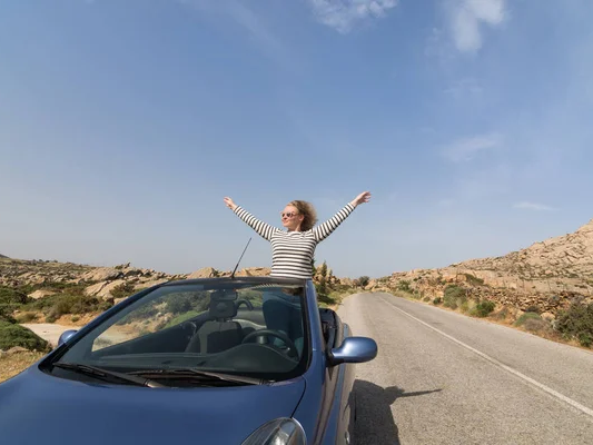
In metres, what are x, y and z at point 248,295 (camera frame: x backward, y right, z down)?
(-2.94, -0.37, 0.57)

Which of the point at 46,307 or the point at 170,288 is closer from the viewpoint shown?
the point at 170,288

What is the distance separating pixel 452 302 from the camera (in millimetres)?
27759

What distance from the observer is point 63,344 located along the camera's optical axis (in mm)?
2339

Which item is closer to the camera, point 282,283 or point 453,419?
point 282,283

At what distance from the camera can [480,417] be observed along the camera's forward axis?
4.54m

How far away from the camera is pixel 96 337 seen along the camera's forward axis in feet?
7.77

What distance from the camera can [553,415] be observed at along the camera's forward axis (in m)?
4.66

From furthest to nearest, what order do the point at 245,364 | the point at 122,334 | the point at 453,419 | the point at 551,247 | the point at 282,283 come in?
the point at 551,247
the point at 453,419
the point at 282,283
the point at 122,334
the point at 245,364

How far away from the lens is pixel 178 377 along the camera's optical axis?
1.86 meters

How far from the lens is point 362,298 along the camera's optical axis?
38.8 metres

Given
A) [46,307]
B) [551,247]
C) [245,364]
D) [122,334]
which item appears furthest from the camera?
[551,247]

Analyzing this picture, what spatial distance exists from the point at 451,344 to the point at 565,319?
199 inches

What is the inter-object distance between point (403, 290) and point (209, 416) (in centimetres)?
6217

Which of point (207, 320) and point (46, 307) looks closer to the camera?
point (207, 320)

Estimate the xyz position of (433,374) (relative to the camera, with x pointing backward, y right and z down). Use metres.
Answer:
(-6.70, 2.40, 2.67)

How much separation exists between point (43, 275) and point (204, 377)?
2599 inches

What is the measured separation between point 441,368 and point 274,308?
18.5 feet

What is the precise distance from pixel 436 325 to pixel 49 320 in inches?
758

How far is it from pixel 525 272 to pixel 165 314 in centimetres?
6783

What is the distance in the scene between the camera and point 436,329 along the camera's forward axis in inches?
525

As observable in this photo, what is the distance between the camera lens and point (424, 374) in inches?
264

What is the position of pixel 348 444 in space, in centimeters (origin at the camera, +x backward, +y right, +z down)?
(-223, 31, 130)
